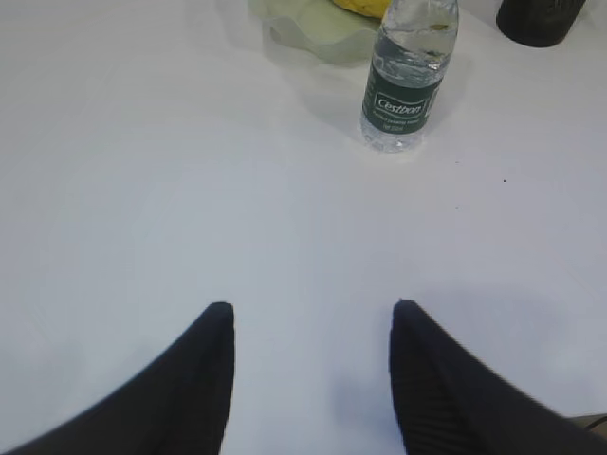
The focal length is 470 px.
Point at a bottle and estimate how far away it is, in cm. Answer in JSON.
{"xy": [418, 30], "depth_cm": 33.5}
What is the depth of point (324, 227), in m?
0.396
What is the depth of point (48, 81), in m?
0.478
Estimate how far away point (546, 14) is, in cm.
48.9
